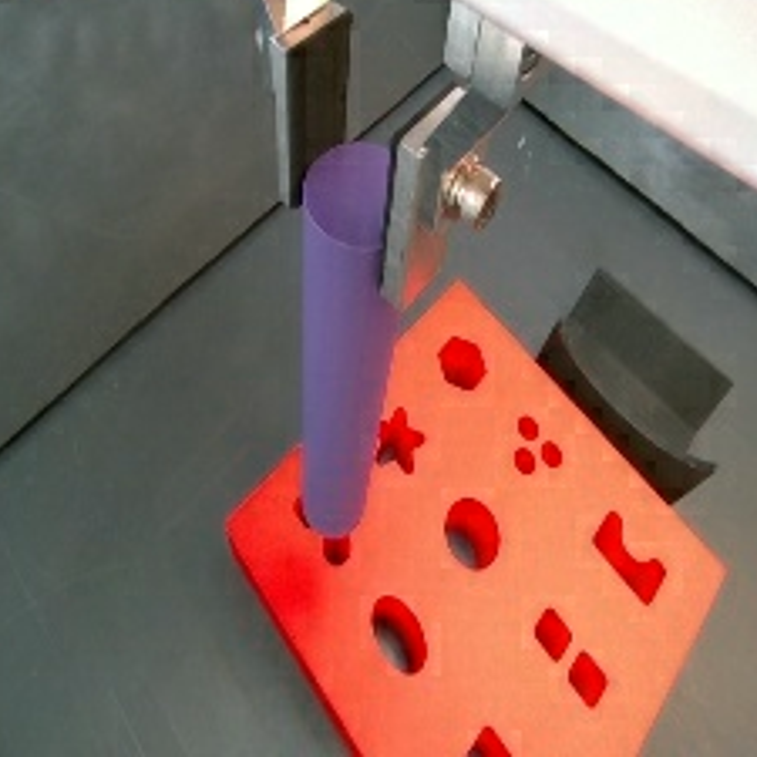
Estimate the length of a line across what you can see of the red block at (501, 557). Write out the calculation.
True size ≈ 23.3 cm
Edges: (332, 713), (617, 451)
Size in pixels = √((617 − 332)² + (713 − 451)²) = 387 px
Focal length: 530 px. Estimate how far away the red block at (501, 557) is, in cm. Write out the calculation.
Depth = focal length × true size ÷ size in pixels = 530 × 23.3 ÷ 387 = 31.9 cm
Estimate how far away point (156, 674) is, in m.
0.341
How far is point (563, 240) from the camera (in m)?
0.499
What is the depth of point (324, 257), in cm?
15.2
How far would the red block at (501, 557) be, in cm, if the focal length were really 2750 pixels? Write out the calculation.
Depth = focal length × true size ÷ size in pixels = 2750 × 23.3 ÷ 387 = 165.6 cm
